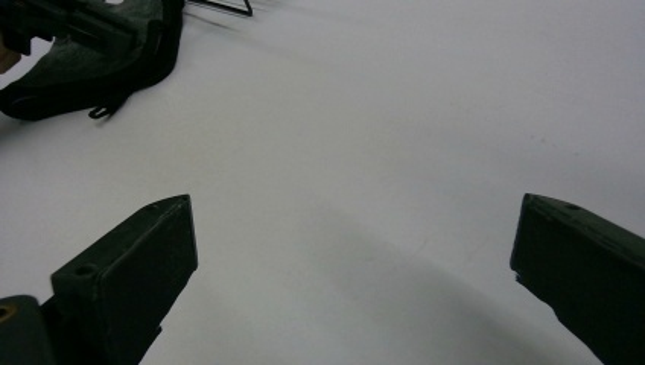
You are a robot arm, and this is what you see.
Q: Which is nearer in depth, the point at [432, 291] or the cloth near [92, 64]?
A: The point at [432, 291]
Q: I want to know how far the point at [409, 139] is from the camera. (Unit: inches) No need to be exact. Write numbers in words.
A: Seven inches
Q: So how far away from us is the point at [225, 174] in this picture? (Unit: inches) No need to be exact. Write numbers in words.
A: Eight inches
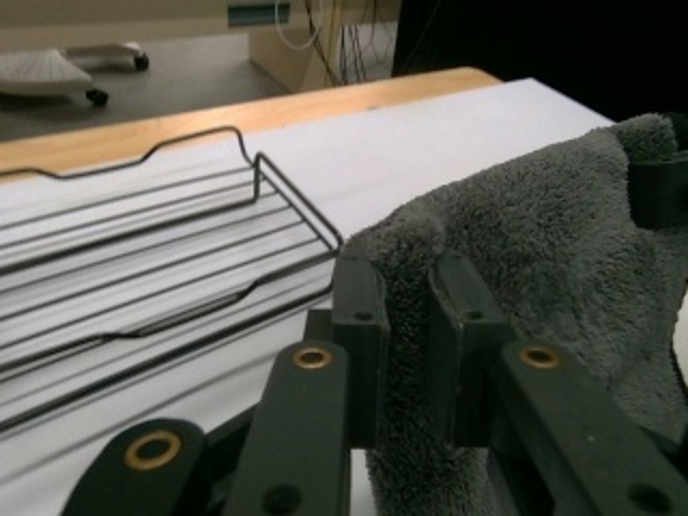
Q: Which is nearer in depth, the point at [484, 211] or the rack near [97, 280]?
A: The point at [484, 211]
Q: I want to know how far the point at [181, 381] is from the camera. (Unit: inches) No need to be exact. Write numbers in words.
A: Nine inches
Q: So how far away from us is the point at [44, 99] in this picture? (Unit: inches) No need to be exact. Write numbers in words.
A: Sixty-two inches
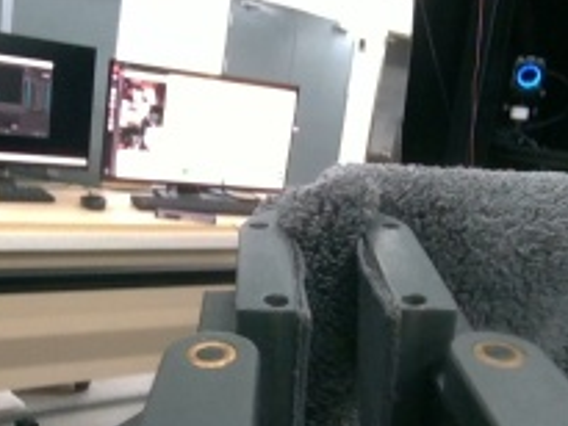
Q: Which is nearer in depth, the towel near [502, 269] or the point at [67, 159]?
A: The towel near [502, 269]
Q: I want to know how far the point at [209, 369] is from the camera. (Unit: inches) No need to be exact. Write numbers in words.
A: Three inches
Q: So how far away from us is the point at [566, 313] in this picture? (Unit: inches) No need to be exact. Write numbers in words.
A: Six inches
